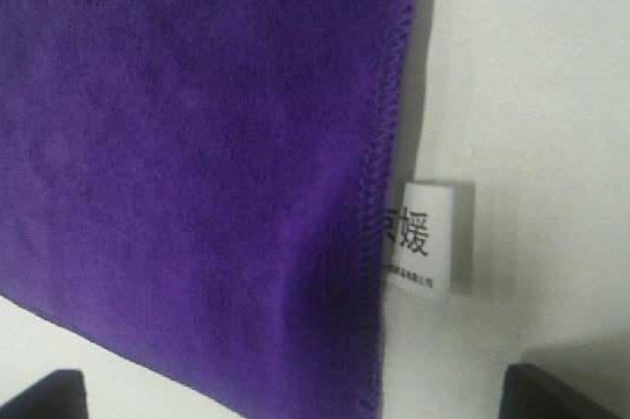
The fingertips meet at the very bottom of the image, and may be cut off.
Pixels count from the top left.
### if the hand moves 0.028 metres straight ahead, does it still fall short of the tag at (419, 226)
a. No b. Yes
a.

### You're trying to reach the tag at (419, 226). Move left or right?
a. right b. left
a.

### In the wrist camera image, does the gripper need to move up or down to point straight at the tag at (419, 226)?
a. down b. up
b.

